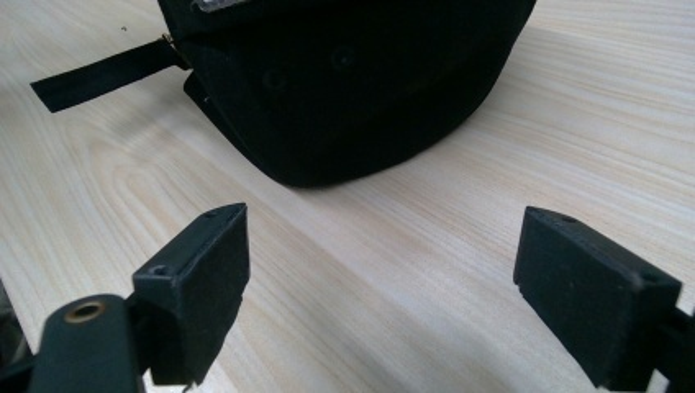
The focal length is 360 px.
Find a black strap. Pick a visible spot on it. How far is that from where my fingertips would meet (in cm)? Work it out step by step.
Where the fingertips would meet: at (375, 217), depth ≈ 11.2 cm
Black strap: at (76, 85), depth ≈ 18.8 cm
Forward = object depth − fingertip depth = 18.8 − 11.2 = 7.6 cm
Right of the fingertips ≈ -15.3 cm
Down from the fingertips ≈ -6.5 cm
Distance = √(forward² + right² + down²) = √(7.6² + (-15.3)² + (-6.5)²) = 18.3 cm
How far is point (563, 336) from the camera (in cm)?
8.0
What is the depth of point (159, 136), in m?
0.220
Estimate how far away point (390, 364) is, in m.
0.120
